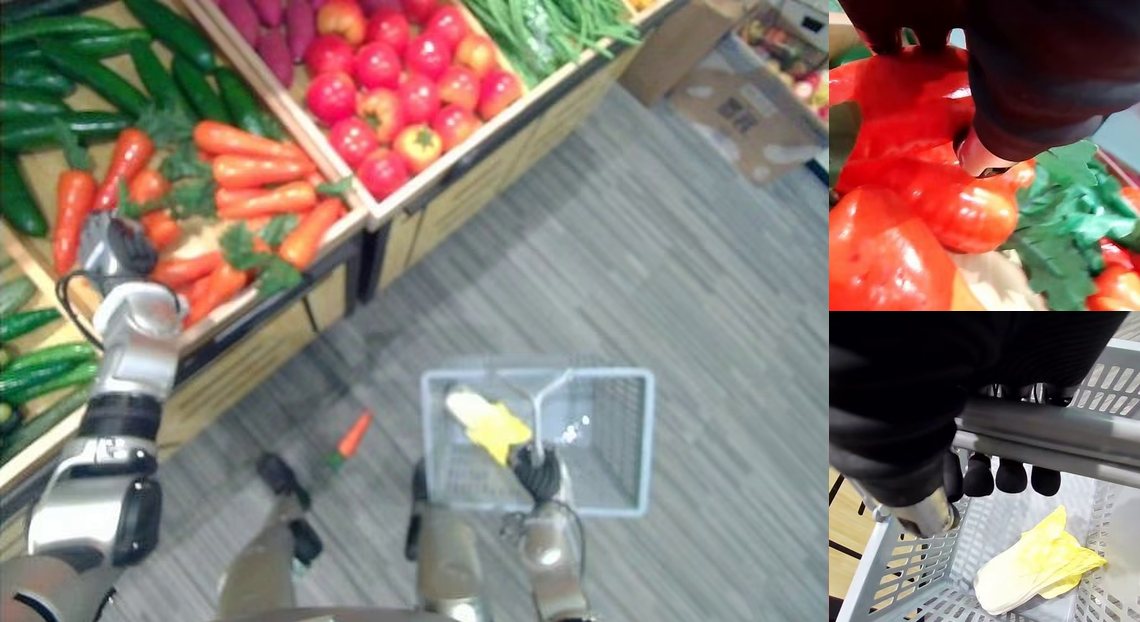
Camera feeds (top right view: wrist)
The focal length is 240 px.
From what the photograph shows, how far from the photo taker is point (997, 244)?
126 mm

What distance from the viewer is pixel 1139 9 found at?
0.045 meters

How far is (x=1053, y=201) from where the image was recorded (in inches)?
6.36

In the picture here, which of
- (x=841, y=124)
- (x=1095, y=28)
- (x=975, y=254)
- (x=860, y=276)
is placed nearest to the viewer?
(x=1095, y=28)

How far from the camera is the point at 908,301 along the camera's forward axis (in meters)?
0.073

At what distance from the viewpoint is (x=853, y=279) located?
0.069 meters

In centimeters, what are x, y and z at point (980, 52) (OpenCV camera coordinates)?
(-0.1, -2.8, 6.5)

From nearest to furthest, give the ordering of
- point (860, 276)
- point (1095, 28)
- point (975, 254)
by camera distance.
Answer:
point (1095, 28), point (860, 276), point (975, 254)

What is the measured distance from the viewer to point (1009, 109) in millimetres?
71

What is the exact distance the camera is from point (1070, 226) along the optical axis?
0.533ft

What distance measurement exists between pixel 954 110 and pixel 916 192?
5.0cm

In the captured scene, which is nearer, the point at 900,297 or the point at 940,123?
the point at 900,297

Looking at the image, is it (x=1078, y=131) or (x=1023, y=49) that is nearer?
(x=1023, y=49)

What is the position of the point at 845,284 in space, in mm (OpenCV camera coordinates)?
(-42, 39, 68)

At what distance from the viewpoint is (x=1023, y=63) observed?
5.8 cm

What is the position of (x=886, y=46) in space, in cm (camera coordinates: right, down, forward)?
(-4.5, -5.0, 10.6)

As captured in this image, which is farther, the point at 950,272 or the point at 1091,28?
the point at 950,272

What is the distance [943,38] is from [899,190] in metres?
0.080

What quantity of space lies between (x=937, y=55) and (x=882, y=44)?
0.082 ft

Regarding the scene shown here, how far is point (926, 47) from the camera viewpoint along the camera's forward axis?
0.365 ft

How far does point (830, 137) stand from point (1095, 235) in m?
0.163

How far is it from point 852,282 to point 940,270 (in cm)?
2.9
